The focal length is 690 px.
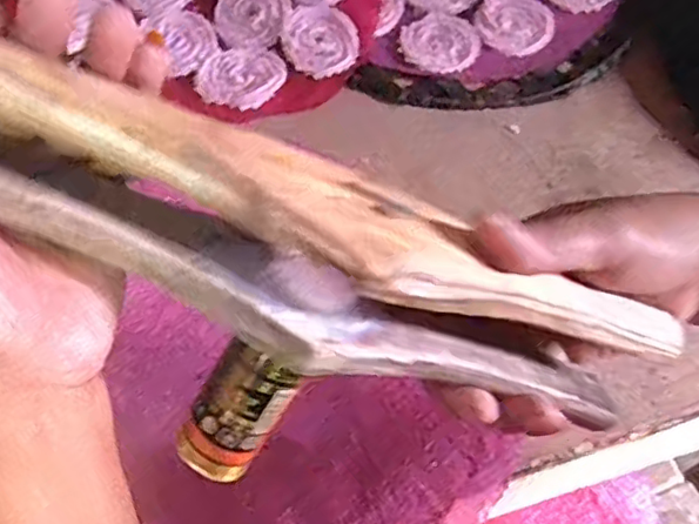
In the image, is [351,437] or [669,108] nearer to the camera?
[351,437]

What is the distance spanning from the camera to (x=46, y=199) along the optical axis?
20.8 cm

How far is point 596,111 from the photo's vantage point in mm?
664

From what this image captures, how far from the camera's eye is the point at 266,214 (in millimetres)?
209

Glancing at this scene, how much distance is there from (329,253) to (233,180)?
0.037 metres

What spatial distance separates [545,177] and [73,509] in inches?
19.64

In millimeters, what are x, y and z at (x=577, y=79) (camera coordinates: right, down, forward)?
(210, -171, 682)

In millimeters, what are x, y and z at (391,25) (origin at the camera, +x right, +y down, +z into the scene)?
(38, -230, 688)

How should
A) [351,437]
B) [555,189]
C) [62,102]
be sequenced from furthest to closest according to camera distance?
[555,189]
[351,437]
[62,102]

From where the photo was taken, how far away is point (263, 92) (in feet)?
2.049

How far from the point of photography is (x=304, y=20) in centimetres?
66.2

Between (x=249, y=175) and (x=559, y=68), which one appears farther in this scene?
(x=559, y=68)

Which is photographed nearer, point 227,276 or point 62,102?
point 62,102

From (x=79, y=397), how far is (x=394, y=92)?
486mm

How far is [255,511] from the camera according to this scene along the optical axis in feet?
1.432

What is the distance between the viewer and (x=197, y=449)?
0.908 feet

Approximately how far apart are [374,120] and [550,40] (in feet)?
0.674

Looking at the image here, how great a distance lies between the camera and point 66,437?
0.226 m

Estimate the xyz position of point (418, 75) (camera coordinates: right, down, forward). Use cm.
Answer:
(6.2, -17.4, 66.4)

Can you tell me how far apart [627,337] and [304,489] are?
0.805 feet

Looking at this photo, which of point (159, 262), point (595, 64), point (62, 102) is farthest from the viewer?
point (595, 64)

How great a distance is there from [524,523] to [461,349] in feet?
2.862

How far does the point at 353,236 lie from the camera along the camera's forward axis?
0.708 feet
